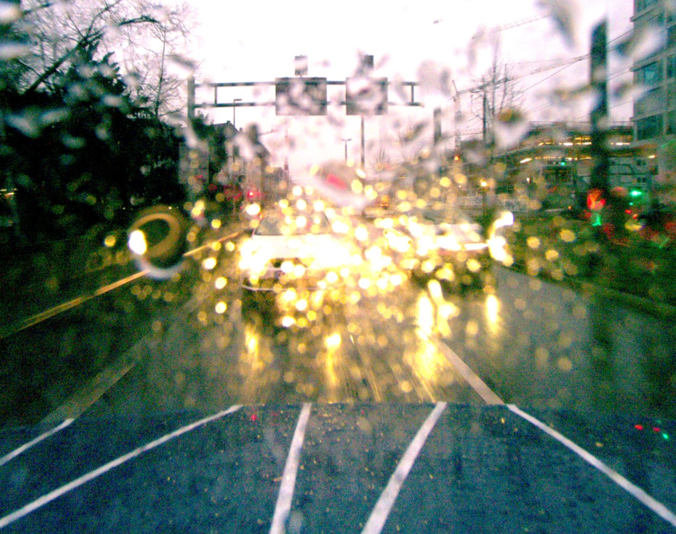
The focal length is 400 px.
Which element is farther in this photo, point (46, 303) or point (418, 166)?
point (418, 166)

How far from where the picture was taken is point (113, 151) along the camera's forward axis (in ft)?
65.8

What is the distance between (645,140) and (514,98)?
47.7 metres

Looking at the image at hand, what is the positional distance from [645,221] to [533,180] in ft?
206

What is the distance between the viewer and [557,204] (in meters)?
66.8

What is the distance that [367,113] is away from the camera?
56.9 ft

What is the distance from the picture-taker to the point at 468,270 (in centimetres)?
926

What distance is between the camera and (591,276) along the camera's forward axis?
8.19m

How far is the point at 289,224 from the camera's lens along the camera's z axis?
608cm

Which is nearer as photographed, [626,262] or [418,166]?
[626,262]

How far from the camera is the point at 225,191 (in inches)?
1174

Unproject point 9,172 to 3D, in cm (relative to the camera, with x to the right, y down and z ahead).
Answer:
(-607, -172, 672)

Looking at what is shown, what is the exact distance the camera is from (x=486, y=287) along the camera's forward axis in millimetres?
8373

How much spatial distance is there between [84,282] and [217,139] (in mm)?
18688

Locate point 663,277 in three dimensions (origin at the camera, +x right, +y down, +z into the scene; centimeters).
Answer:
(615, 12, 818)

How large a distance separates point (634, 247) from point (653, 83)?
47875mm

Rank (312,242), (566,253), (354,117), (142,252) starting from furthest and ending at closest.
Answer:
(354,117), (566,253), (142,252), (312,242)

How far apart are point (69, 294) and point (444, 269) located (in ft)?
24.0

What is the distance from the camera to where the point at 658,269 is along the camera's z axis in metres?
9.12

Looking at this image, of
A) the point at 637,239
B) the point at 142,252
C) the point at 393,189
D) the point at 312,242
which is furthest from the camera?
the point at 393,189

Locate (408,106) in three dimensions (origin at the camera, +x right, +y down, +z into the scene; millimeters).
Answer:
(3130, -7159, 17111)

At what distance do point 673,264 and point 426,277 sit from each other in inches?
224

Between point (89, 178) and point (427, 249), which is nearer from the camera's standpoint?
point (427, 249)
